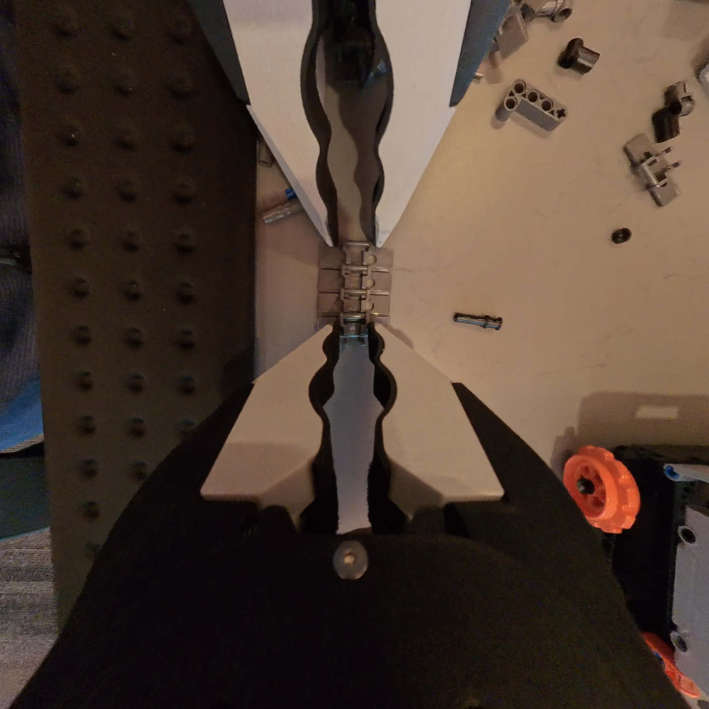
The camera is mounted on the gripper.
From the lens, the surface at (13,435) is about 25.3 centimetres away.
By my estimate, the grey L-beam at (531,105) is 14.7 centimetres from the camera.
distance from the grey L-beam at (531,105) to the surface at (430,651) is roughly 20.9 centimetres
The distance of the surface at (246,371) from the surface at (291,135) is about 10.3 centimetres.
